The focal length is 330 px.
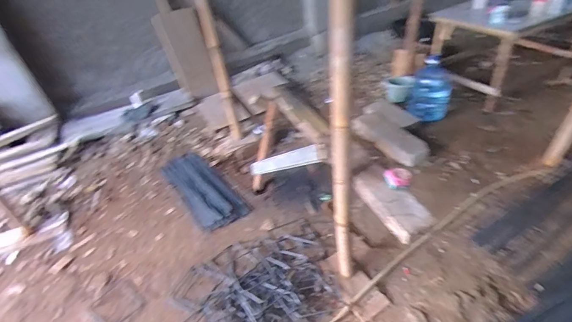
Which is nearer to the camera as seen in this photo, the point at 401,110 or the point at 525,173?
the point at 525,173

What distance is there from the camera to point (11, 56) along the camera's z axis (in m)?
2.060

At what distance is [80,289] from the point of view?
1.612 metres

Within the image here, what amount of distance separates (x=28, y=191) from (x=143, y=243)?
97.1 centimetres

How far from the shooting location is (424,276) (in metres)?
1.588

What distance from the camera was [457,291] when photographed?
5.067ft

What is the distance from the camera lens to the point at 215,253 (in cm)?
175.3

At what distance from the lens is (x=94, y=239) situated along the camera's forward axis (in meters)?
1.920

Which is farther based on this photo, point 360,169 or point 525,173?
point 525,173

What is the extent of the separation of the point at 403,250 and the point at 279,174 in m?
0.841

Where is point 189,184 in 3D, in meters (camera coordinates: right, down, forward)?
(-0.608, 0.145, 2.103)

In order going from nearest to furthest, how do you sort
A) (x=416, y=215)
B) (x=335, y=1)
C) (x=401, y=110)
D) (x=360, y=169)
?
1. (x=335, y=1)
2. (x=416, y=215)
3. (x=360, y=169)
4. (x=401, y=110)

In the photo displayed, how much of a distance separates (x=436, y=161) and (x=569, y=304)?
3.156 feet

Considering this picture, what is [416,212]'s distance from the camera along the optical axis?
41.37 inches

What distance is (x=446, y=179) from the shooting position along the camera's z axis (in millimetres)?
2015

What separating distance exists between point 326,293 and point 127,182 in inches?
59.29

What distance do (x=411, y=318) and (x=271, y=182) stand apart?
3.449 ft

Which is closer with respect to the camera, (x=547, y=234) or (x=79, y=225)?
(x=547, y=234)

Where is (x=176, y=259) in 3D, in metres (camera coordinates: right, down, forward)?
(-0.580, 0.517, 1.764)

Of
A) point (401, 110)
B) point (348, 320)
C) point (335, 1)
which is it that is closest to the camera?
point (335, 1)

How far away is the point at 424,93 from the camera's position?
8.091 feet

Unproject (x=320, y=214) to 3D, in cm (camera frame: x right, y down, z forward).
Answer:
(19.3, 30.4, 189.5)

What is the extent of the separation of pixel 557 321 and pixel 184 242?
1.749m
